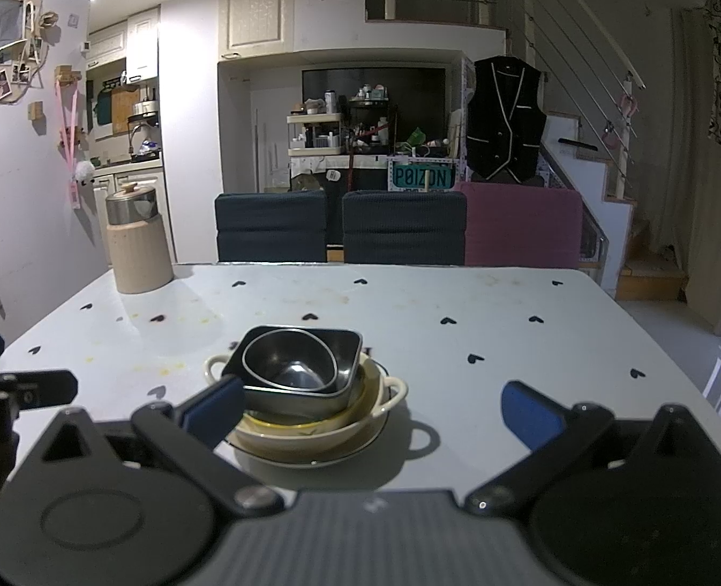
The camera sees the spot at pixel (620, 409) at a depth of 0.43 m.
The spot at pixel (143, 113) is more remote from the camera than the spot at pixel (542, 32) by 0.60 m.
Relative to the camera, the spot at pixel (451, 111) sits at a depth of 2.17 m.
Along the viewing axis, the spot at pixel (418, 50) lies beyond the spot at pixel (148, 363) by 1.26 m.
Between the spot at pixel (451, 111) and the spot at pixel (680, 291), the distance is 2.00 m.
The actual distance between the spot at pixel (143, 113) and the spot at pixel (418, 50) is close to 1.80 m.
